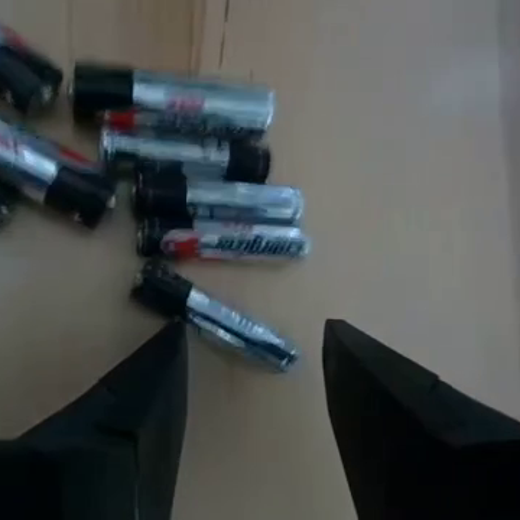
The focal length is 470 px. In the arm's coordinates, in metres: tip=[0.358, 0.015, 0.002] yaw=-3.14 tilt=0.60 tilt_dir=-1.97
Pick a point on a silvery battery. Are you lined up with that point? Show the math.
Silvery battery: at (58, 179)
Going straight down, the gripper lands at: (239, 342)
Gap right in the image ~ -0.044 m
Gap up in the image ~ 0.035 m
Image right, in the arm's axes = (cos(yaw), sin(yaw)) = (cos(-3.14), sin(-3.14)) = (-1.000, -0.002)
Image up, in the arm's axes = (-sin(yaw), cos(yaw)) = (0.002, -1.000)
Move = gap right * image right + gap up * image up = -0.044 * (-1.000, -0.002) + 0.035 * (0.002, -1.000) = (0.044, -0.035) m
New position = tip + move = (0.358, 0.015) + (0.044, -0.035) = (0.402, -0.020) m
Length of the move = sqrt(0.044**2 + (-0.035)**2) = 0.056 m
Lined up (within 0.02 m)? 0.056 >= 0.02, so no
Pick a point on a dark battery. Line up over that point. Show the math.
Dark battery: at (202, 158)
Going straight down, the gripper lands at: (239, 342)
Gap right in the image ~ -0.011 m
Gap up in the image ~ 0.044 m
Image right, in the arm's axes = (cos(yaw), sin(yaw)) = (cos(-3.14), sin(-3.14)) = (-1.000, -0.002)
Image up, in the arm's axes = (-sin(yaw), cos(yaw)) = (0.002, -1.000)
Move = gap right * image right + gap up * image up = -0.011 * (-1.000, -0.002) + 0.044 * (0.002, -1.000) = (0.011, -0.044) m
New position = tip + move = (0.358, 0.015) + (0.011, -0.044) = (0.369, -0.029) m
Length of the move = sqrt(0.011**2 + (-0.044)**2) = 0.045 m
Lined up before moving (within 0.02 m)? 0.045 >= 0.02, so no
